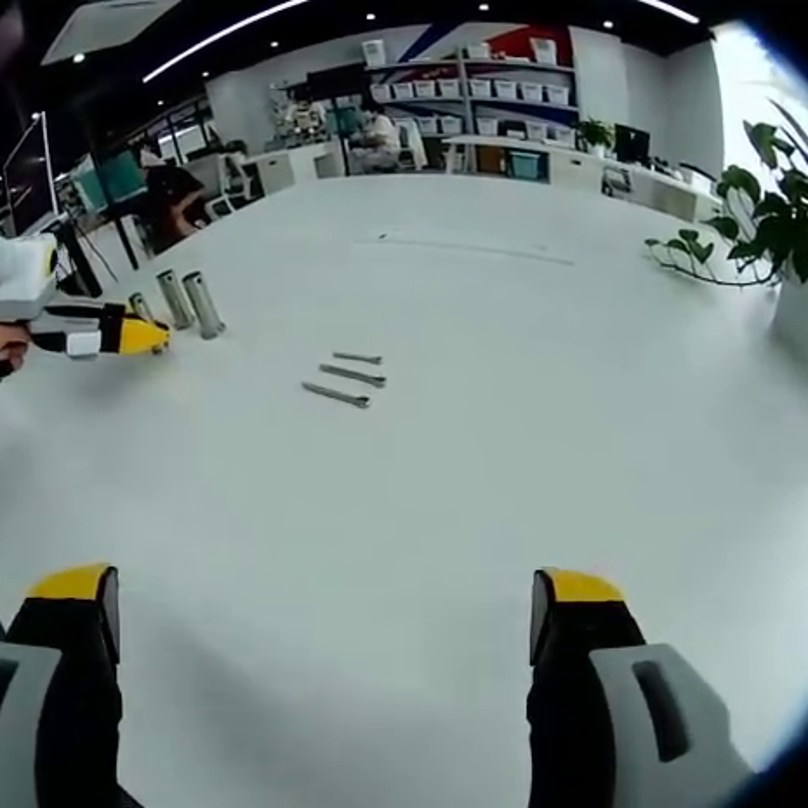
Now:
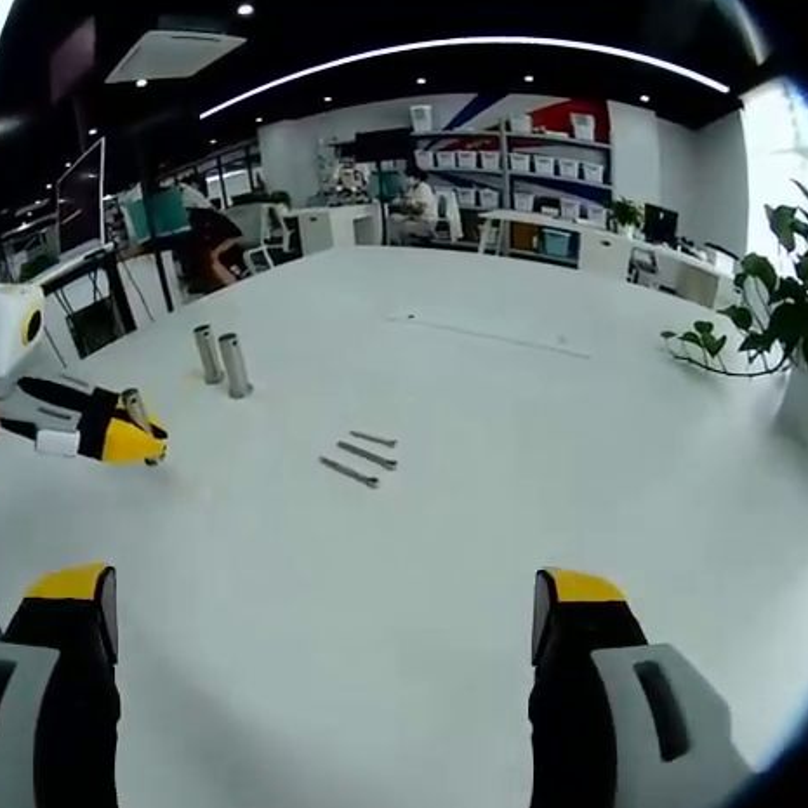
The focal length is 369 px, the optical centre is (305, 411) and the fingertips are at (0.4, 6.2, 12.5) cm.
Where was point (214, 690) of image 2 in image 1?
[218, 648]
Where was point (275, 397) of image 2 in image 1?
[248, 333]
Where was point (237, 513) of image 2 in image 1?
[221, 454]
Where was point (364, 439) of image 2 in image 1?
[347, 359]
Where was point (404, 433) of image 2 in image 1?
[387, 348]
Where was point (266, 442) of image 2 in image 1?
[244, 376]
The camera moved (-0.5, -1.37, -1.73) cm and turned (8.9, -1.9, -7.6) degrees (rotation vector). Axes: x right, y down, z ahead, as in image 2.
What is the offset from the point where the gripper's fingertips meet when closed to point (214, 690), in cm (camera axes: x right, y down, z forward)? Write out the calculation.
In image 1: (218, 648)
Lens distortion: too large to triangulate
Estimated depth ≈ 13.9 cm
Right of the camera ≈ -4.5 cm
Down from the camera ≈ 13.8 cm
From the fingertips = (right, down, depth) − fingertips = (-4.5, 13.8, 13.9) − (0.4, 6.2, 12.5) = (-4.9, 7.6, 1.4) cm
If I closed now, would that point be between the fingertips? no
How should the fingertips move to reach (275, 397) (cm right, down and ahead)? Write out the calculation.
In image 1: (248, 333)
Lens distortion: too large to triangulate
Estimated depth ≈ 36.4 cm
Right of the camera = (x − centre x) × depth / focal length = (275 − 305) × 36.4 / 369 = -3.0 cm
Down from the camera = (y − centre y) × depth / focal length = (397 − 411) × 36.4 / 369 = -1.4 cm
From the fingertips = (right, down, depth) − fingertips = (-3.0, -1.4, 36.4) − (0.4, 6.2, 12.5) = (-3.4, -7.6, 23.9) cm
If I closed now, would that point be between the fingertips? no
